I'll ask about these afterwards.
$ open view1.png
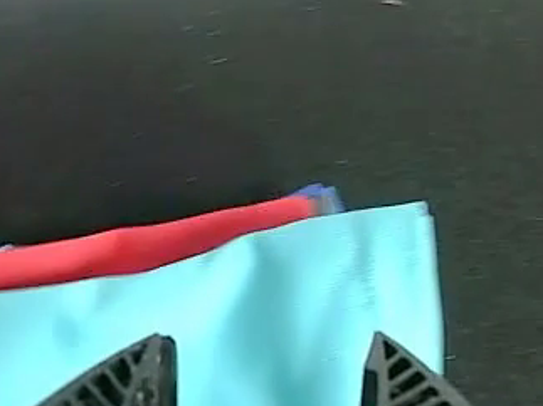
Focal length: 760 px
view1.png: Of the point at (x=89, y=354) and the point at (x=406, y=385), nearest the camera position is the point at (x=406, y=385).
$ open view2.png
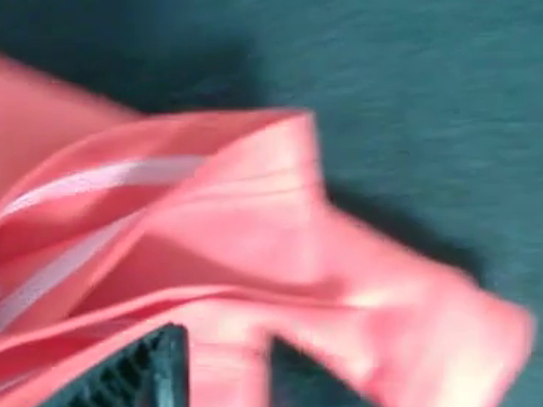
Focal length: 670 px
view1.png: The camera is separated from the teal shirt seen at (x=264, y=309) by 22.3cm.
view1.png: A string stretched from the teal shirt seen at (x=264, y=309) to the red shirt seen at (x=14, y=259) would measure 9.1cm.
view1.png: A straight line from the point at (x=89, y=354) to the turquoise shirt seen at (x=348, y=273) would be 7.8cm long.
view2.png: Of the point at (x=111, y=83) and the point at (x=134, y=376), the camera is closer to the point at (x=134, y=376).
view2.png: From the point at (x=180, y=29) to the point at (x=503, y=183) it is 10.0cm.
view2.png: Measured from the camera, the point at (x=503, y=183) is 19.7cm away.
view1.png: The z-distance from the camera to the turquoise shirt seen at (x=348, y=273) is 22.0cm.
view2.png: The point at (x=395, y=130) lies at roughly 19.5cm from the camera.
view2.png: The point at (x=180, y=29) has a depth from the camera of 18.9cm.
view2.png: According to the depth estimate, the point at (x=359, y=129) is 19.4cm from the camera.
